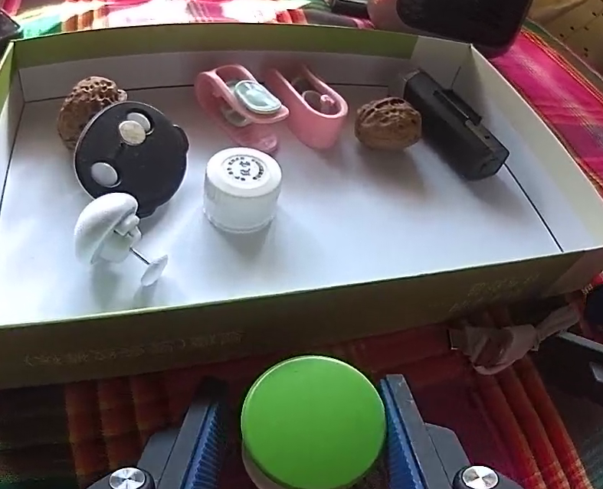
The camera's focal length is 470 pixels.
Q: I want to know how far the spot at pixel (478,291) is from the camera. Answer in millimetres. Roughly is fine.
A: 147
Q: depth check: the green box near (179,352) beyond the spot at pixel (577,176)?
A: Nope
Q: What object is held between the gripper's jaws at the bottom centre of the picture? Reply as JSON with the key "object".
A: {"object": "jar with a green lid"}
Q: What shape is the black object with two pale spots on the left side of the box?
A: Round, like a disc
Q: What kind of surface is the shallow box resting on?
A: A colourful striped cloth
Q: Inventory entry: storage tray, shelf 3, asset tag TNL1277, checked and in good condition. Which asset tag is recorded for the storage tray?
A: TNL1277
